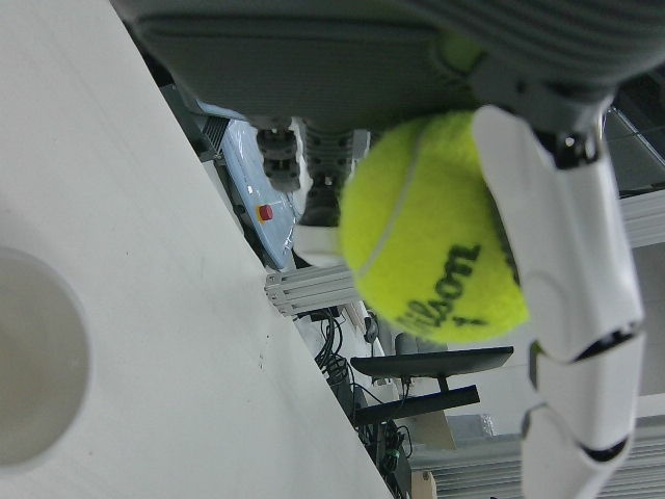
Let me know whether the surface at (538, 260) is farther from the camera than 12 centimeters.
no
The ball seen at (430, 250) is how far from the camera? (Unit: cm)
around 8.0 centimeters
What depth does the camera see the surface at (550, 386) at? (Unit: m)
around 0.081 meters
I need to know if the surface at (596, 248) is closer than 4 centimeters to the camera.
no
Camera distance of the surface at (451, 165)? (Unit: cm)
around 7.7 centimeters
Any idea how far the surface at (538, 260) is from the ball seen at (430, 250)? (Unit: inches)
around 0.7 inches
